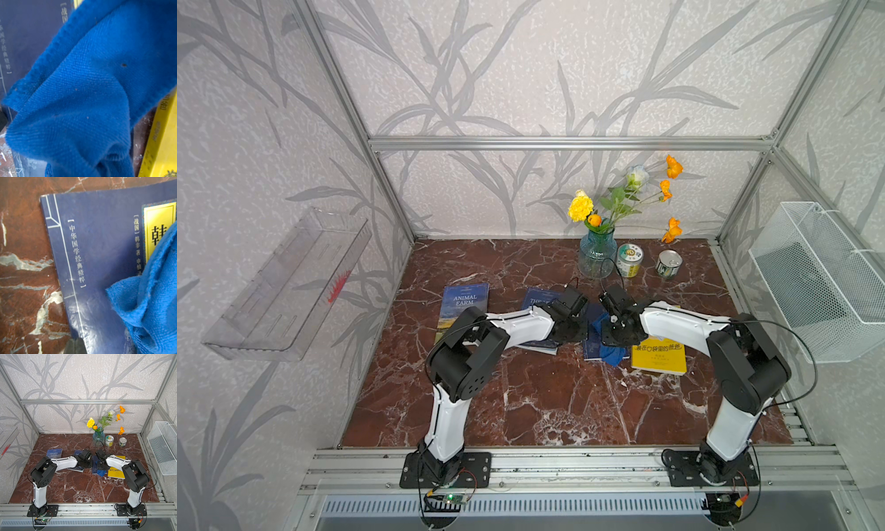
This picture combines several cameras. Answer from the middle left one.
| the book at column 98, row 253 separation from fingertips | 0.072 m |
